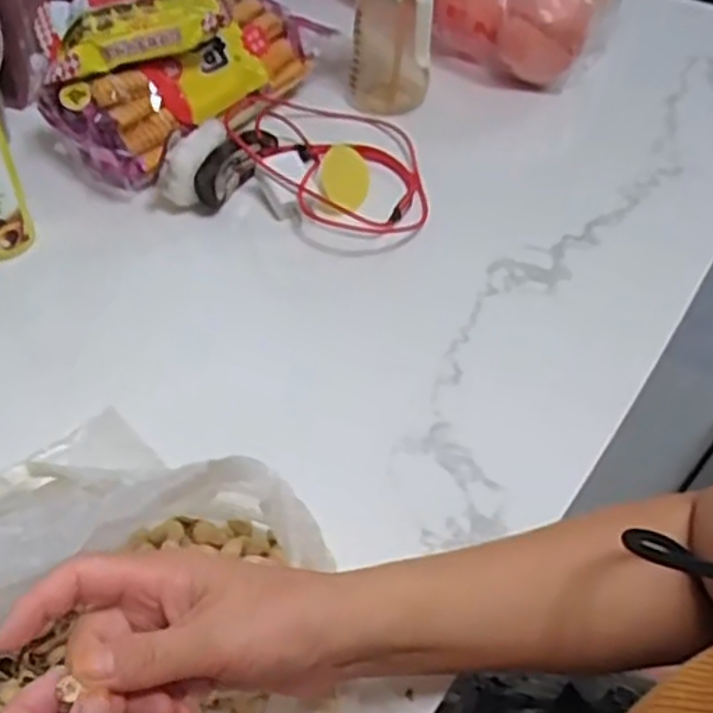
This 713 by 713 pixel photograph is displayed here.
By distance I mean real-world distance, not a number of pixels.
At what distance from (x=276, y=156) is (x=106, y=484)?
1.179ft

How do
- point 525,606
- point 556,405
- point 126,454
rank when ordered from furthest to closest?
point 556,405 → point 126,454 → point 525,606

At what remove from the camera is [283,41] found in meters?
0.771

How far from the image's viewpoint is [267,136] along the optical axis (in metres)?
0.723

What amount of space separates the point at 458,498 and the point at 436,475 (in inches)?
0.81

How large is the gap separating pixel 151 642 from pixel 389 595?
0.337 feet

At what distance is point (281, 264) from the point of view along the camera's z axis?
638 mm

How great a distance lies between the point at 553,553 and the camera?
0.384m

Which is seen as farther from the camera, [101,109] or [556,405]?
[101,109]

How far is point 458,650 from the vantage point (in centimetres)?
35.5

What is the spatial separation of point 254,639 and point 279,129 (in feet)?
1.724

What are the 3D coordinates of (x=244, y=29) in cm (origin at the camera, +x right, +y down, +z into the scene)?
(-10.3, -29.1, 74.4)

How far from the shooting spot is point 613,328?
0.599 m

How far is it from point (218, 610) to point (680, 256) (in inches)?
19.19

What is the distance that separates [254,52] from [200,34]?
78 mm

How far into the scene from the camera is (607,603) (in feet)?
1.219

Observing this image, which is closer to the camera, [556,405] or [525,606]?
[525,606]

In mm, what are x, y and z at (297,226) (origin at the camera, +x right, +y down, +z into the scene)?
(-50, -104, 665)

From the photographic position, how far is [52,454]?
50.0 cm

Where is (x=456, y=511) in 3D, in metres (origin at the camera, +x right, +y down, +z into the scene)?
(0.058, 0.093, 0.482)

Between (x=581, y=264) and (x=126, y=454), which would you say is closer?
(x=126, y=454)

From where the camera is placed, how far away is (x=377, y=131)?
76.7cm

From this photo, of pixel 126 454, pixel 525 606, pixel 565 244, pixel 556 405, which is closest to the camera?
pixel 525 606
